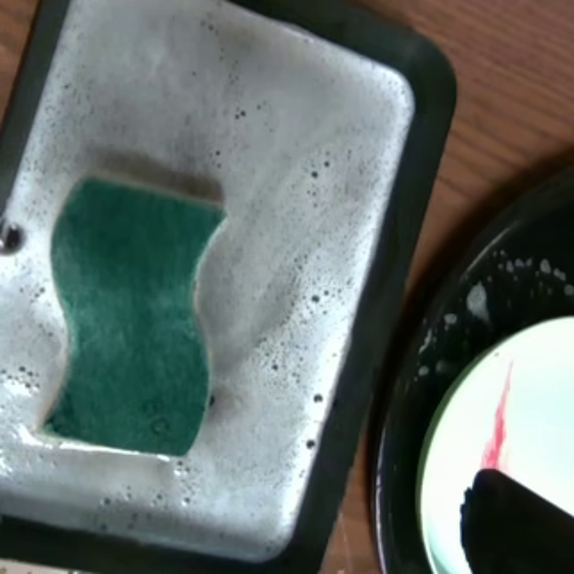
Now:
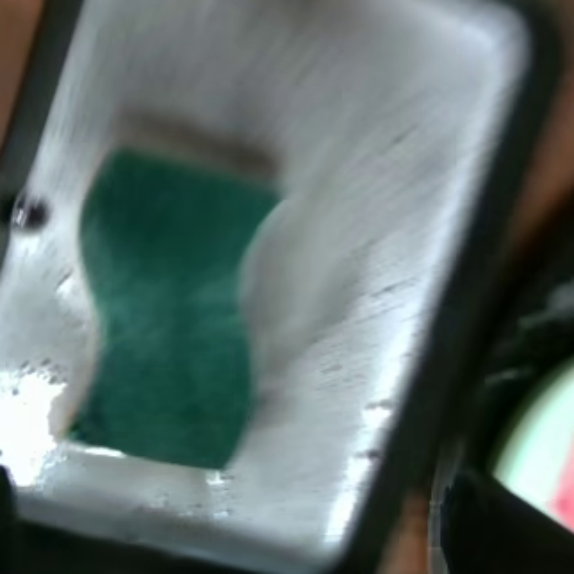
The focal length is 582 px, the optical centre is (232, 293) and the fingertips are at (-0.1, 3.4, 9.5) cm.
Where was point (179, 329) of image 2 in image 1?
[140, 331]
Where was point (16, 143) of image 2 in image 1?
out of view
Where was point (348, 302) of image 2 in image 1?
[286, 308]
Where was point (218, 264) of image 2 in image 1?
[172, 274]
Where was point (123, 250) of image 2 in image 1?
[90, 265]
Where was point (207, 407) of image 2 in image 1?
[166, 399]
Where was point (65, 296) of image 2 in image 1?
[39, 309]
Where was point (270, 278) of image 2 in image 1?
[218, 288]
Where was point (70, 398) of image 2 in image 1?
[43, 401]
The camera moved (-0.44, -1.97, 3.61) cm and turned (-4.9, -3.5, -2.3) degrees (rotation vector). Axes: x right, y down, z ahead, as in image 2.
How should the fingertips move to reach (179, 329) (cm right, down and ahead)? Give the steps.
In image 1: (140, 331)
Lens distortion: small
With the camera's turn undone = (140, 331) rotated by (4.9, 3.5, 2.3) degrees = (176, 278)
Parallax in y = 278 - 329 = -51 px
Pixels from centre = 278 - 293 = -15 px
Depth = (focal length × move down - pixels from centre × move ahead) / parallax = (582 × (-1.97) - (-15) × 3.61) / (-51) = (-1146.54 - (-54.15)) / (-51) = -1092.39 / (-51) = 21.4 cm
Right of the camera = (x - centre x) × depth / focal length = (179 - 232) × 21.4 / 582 = -1.9 cm
Down from the camera = (y - centre y) × depth / focal length = (329 - 293) × 21.4 / 582 = 1.3 cm
Offset = (right, down, depth) - fingertips = (-1.9, 1.3, 21.4) - (-0.1, 3.4, 9.5) = (-1.8, -2.1, 11.9) cm
Would closing now pinch that exact spot? no
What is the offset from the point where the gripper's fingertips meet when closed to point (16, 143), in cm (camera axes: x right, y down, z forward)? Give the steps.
In image 1: out of view, so can't triangulate
Depth by eye ≈ 20.9 cm
Right of the camera = (x - centre x) × depth / focal length = (16 - 232) × 20.9 / 582 = -7.8 cm
Down from the camera = (y - centre y) × depth / focal length = (143 - 293) × 20.9 / 582 = -5.4 cm
Offset = (right, down, depth) - fingertips = (-7.8, -5.4, 20.9) - (-0.1, 3.4, 9.5) = (-7.7, -8.8, 11.4) cm
Would closing now pinch that exact spot? no
